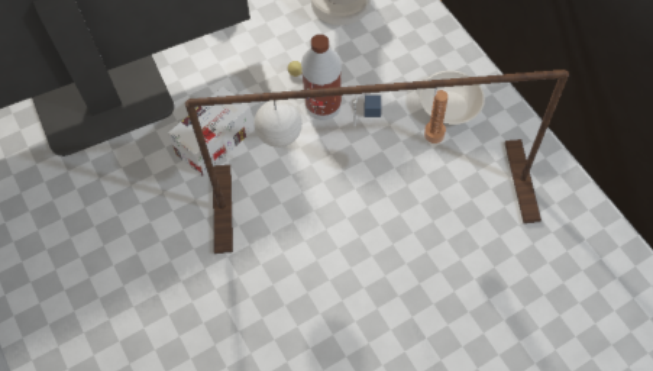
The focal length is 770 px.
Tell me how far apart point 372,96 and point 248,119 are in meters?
0.223

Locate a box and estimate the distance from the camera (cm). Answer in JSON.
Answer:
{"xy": [217, 132], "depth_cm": 128.5}

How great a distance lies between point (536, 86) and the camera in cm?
174.4

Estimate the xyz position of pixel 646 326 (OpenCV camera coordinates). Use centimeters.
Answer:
(50.3, 22.3, 117.8)

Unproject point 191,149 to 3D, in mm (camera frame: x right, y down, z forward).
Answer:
(-218, -58, 1270)

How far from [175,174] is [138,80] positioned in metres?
0.209

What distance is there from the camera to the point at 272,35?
4.834 ft

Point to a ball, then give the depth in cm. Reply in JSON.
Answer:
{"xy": [278, 123], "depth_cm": 104.9}

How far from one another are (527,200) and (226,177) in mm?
510

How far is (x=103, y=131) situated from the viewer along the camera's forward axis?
136.8 centimetres

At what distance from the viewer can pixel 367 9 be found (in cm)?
148.0

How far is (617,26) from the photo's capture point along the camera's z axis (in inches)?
54.54

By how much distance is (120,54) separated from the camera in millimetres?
1326

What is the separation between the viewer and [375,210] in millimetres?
1290

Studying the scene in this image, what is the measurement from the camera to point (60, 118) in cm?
138.3

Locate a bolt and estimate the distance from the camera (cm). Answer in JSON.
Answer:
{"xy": [437, 118], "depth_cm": 108.6}
